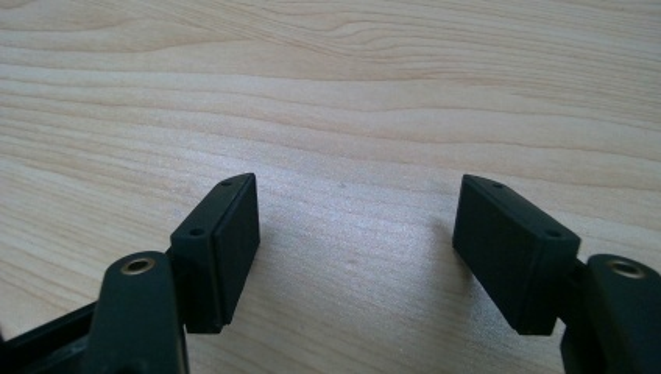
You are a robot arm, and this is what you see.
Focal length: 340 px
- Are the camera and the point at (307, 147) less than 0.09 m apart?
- no
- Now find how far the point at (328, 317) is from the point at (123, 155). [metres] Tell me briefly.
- Straight line: 0.091 m.
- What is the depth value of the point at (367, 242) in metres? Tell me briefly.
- 0.105 m or so.
